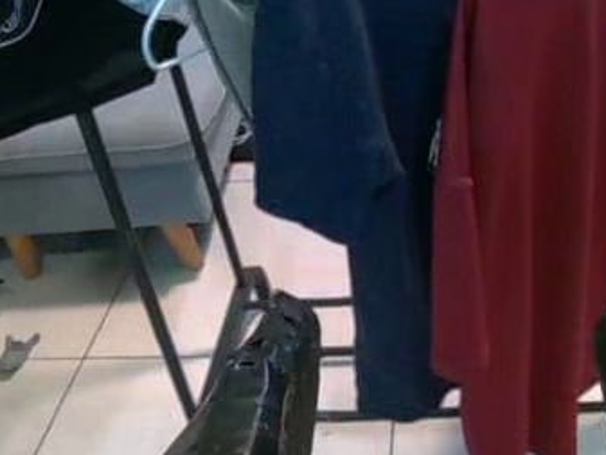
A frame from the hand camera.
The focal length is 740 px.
what is distance of the point at <347, 209> to the camera
Answer in centimeters.
52.2
what is distance of the point at <267, 159> to the camera
Answer in centimeters.
51.9
what is distance of the point at <27, 380> to the camera
Answer in centimeters.
119.9
what is distance of the point at <481, 35> to the camera
Answer in centimeters.
46.3
what is distance of the point at <392, 180> to the camera
Answer in centimeters.
51.1
what is distance of the point at <473, 223> to the camera
Answer in centimeters.
52.4
From this vantage point, how far off is the point at <554, 445>? Answer in centimeters.
75.5
